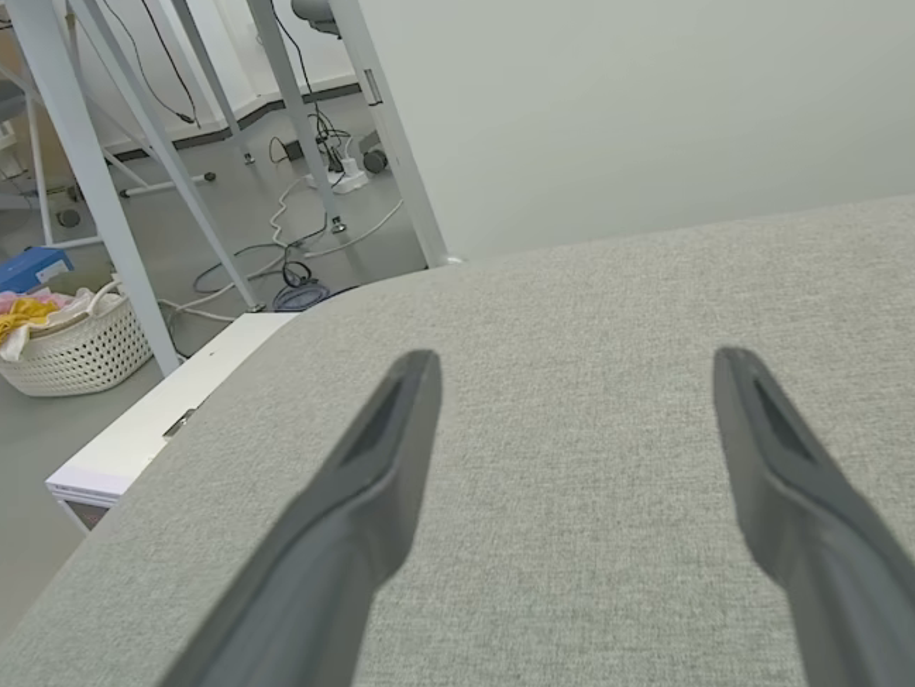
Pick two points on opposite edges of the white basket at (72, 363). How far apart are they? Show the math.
Real size: about 13.2 cm
Opposite edges: (59, 327), (84, 393)
Apparent size = sqrt((84 - 59)^2 + (393 - 327)^2) = 71 px
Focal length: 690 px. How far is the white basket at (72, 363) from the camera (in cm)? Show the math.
Depth = focal length * real size / apparent size = 690 * 13.2 / 71 = 128.3 cm
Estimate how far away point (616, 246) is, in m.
0.458
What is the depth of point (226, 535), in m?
0.309
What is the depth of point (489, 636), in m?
0.228
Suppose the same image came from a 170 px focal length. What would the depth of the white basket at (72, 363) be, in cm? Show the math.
Depth = focal length * real size / apparent size = 170 * 13.2 / 71 = 31.6 cm
